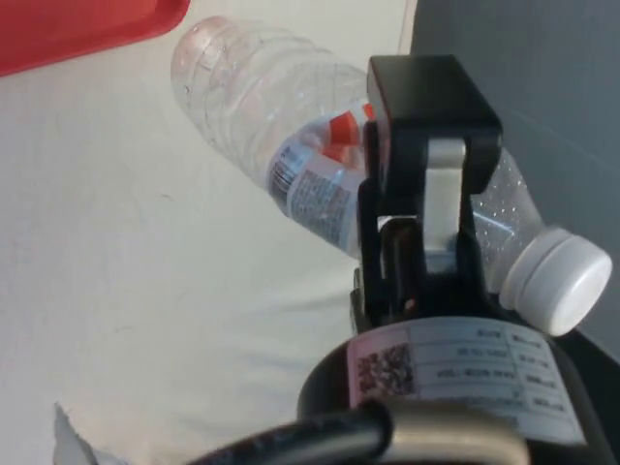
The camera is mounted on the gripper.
farther from lens, the spot at pixel 85,268 or the spot at pixel 30,161: The spot at pixel 85,268.
distance from camera to the spot at pixel 108,135: 47.4 cm.
the spot at pixel 601,93 camera depth: 107.4 cm.
estimated depth of the spot at pixel 53,57: 40.6 cm.
depth order the spot at pixel 145,288 vs the spot at pixel 99,188 - farther: The spot at pixel 145,288.
